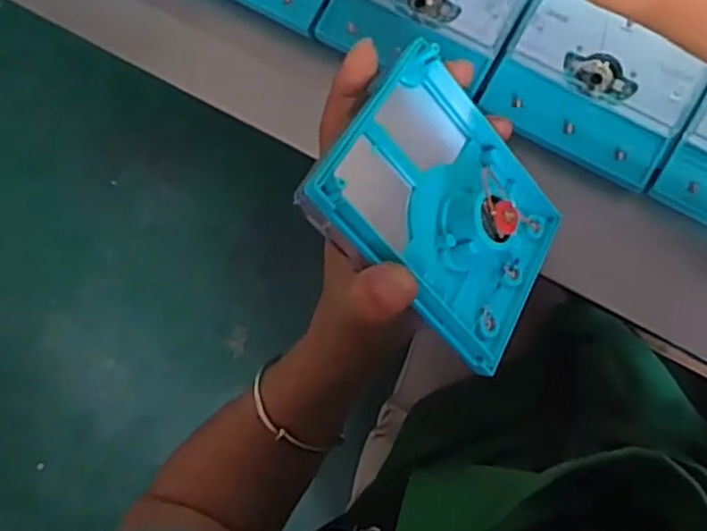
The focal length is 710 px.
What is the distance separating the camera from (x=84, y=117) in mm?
1279

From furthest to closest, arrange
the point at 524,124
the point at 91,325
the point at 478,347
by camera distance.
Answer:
the point at 91,325 → the point at 524,124 → the point at 478,347

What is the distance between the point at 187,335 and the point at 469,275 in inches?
39.89

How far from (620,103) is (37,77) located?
121.3cm

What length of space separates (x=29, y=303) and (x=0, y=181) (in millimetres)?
239

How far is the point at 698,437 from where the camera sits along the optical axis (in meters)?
0.75

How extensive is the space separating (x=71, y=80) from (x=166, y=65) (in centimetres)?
95.1

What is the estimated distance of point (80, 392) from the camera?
1.25m

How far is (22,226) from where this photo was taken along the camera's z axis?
1293 mm

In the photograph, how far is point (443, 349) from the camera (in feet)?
2.12

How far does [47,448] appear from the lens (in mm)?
1252

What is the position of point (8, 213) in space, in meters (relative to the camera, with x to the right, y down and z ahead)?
(-0.634, -0.096, 1.302)

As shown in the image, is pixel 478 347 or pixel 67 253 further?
pixel 67 253

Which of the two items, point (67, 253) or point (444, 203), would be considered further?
point (67, 253)

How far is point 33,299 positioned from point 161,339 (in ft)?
0.82

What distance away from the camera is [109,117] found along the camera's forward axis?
1.26 m

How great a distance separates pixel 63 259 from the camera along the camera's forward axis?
1.27 m

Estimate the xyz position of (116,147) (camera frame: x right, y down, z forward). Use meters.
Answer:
(-0.417, -0.208, 1.248)

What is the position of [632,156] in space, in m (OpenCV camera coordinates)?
(0.147, -0.057, 0.374)

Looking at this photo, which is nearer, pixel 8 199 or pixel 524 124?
pixel 524 124

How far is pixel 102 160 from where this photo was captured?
1257mm

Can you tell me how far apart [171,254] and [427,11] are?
919 millimetres

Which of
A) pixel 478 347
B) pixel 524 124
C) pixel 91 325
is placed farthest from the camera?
pixel 91 325
